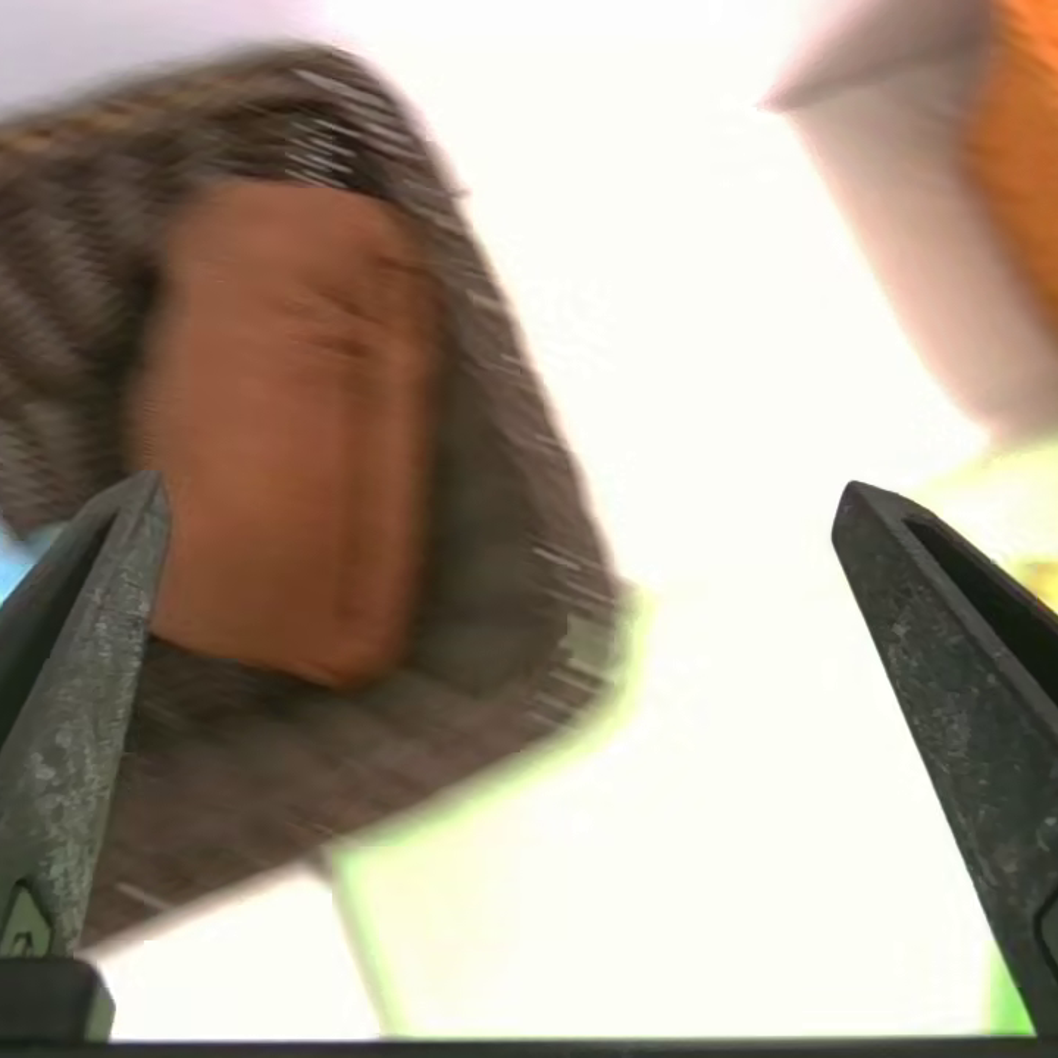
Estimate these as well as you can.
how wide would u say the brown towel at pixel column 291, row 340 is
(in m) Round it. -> My estimate is 0.08m.
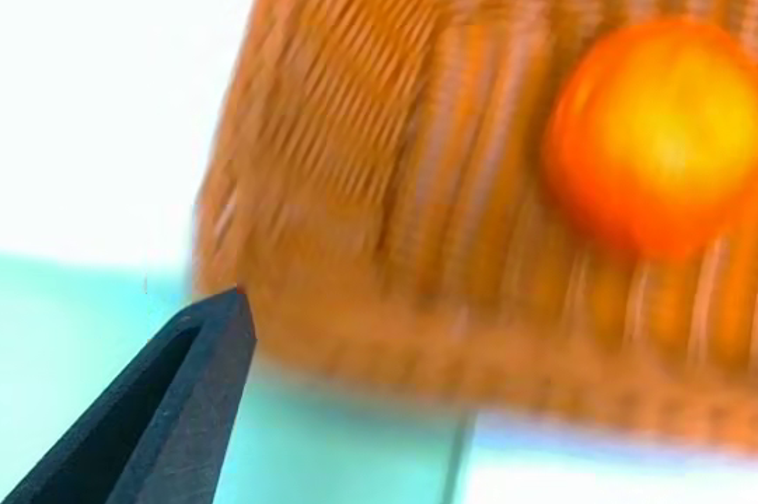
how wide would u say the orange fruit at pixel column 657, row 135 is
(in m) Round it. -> My estimate is 0.08m.
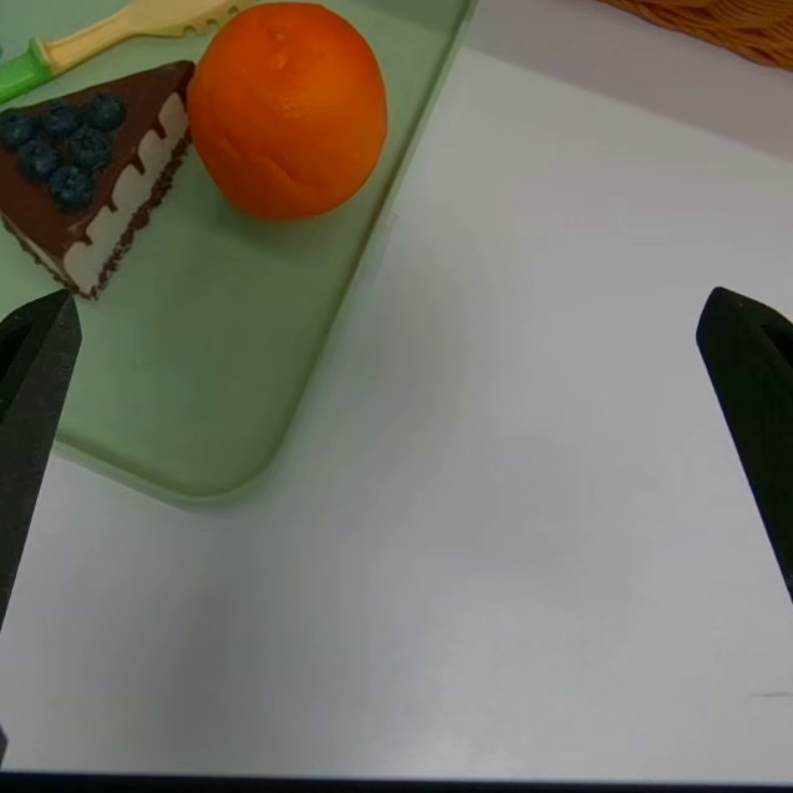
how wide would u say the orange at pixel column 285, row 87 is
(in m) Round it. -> My estimate is 0.07m.
